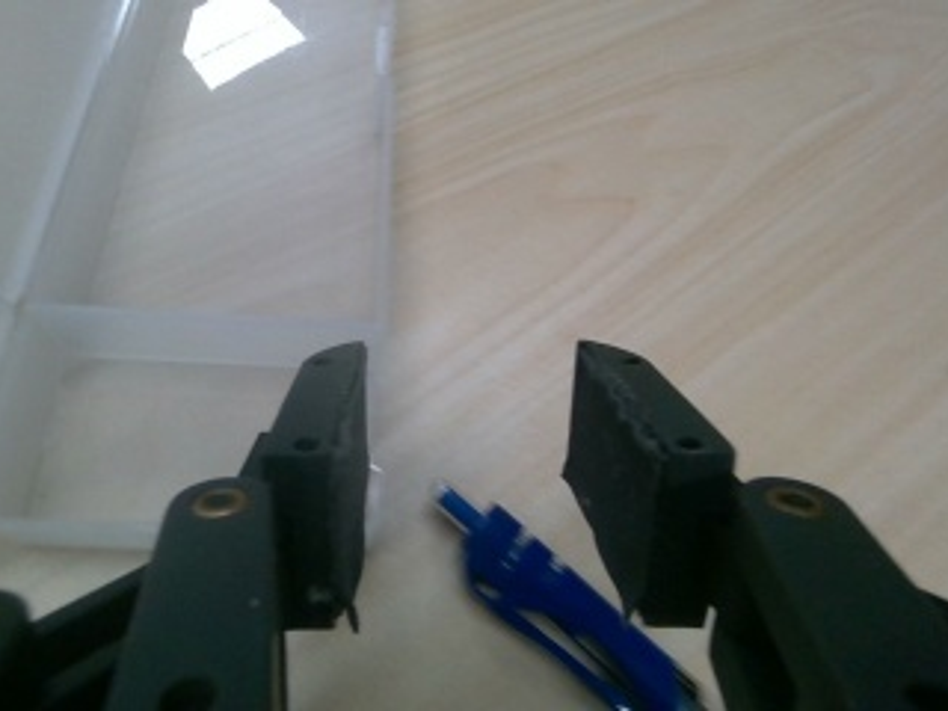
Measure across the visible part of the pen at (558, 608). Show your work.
True size ≈ 1.5 cm
Edges: (532, 639), (583, 581)
Size in pixels = √((583 − 532)² + (639 − 581)²) = 77 px
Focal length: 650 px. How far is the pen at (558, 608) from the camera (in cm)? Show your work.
Depth = focal length × true size / size in pixels = 650 × 1.5 / 77 = 12.7 cm
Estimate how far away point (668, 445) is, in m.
0.071
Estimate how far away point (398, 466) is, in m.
0.137
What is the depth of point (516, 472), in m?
0.139
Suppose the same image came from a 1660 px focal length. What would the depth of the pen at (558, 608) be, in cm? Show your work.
Depth = focal length × true size / size in pixels = 1660 × 1.5 / 77 = 32.3 cm
